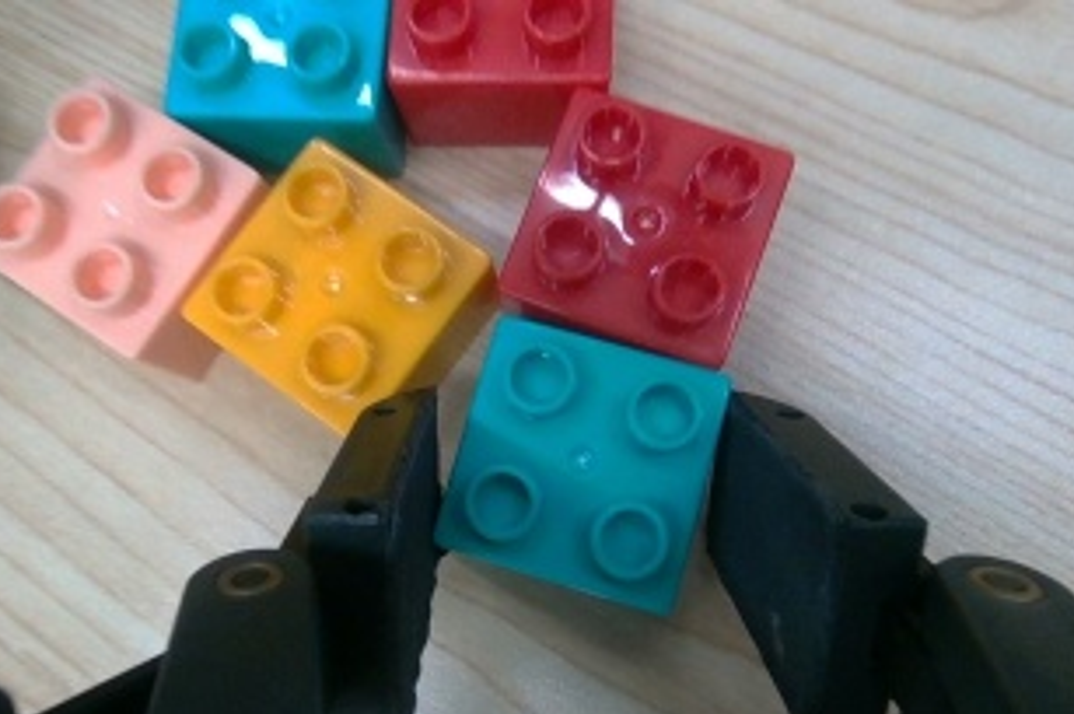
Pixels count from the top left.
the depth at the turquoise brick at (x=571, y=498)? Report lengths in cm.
9.3 cm, roughly.
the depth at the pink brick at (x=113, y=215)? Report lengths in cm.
10.7 cm, roughly.
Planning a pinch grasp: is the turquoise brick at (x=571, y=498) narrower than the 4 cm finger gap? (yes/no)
yes
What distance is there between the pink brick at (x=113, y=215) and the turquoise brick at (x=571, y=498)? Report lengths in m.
Estimated: 0.075 m.
